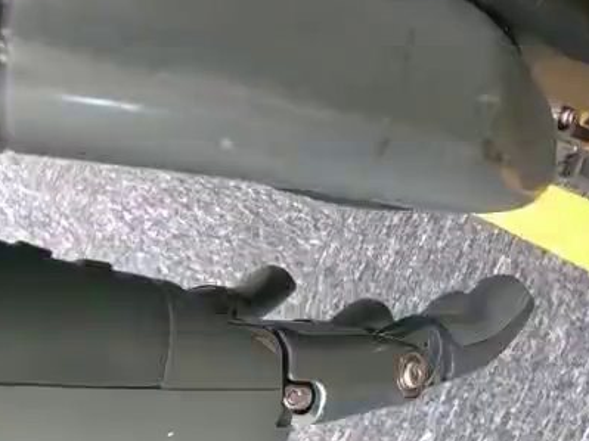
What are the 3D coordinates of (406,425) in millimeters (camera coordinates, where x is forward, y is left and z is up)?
(751, -133, -241)

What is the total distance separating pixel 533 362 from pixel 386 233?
237mm

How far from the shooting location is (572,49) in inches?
4.61

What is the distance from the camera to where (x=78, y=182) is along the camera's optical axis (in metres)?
1.27

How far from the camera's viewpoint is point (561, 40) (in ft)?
0.38

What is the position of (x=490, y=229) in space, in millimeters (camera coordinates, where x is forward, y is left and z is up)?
(701, -221, -10)

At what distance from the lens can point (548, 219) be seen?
65.2 centimetres

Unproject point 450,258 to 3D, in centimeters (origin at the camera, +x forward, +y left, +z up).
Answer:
(73.0, -18.2, -4.4)

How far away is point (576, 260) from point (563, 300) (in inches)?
1.72

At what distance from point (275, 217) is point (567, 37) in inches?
31.74

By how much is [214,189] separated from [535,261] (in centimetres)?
52.1

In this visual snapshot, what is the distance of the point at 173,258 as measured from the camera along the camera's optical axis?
1.06 meters

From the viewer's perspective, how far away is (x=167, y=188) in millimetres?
1084

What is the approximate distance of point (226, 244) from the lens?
3.209ft

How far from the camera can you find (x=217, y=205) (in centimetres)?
100.0

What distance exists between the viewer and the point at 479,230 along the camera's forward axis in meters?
0.71
